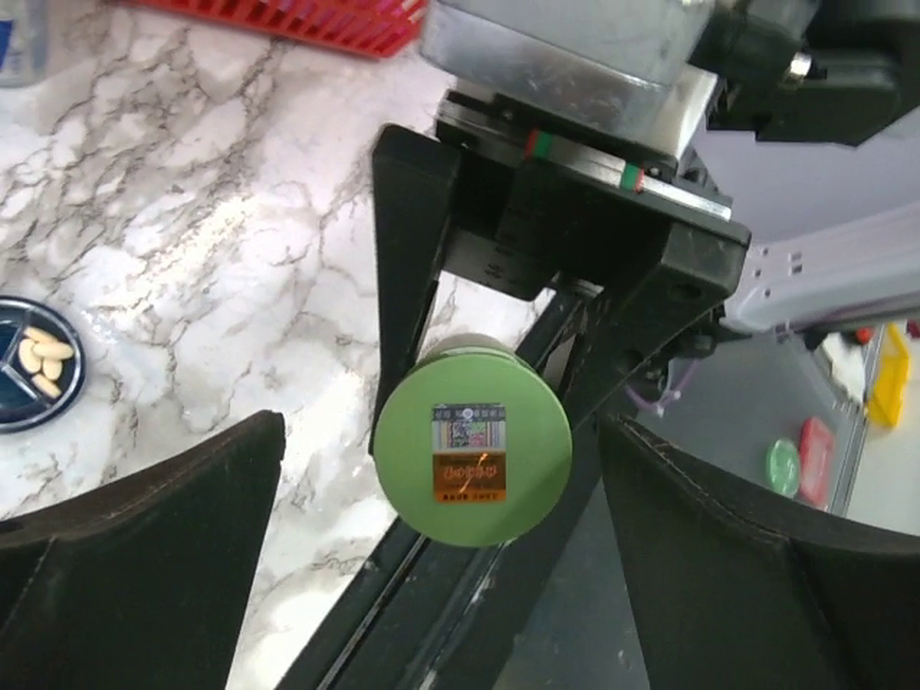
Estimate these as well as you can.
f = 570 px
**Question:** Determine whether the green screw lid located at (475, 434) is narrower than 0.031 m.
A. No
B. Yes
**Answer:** A. No

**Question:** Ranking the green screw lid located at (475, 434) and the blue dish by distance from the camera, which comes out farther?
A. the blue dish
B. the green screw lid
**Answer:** A. the blue dish

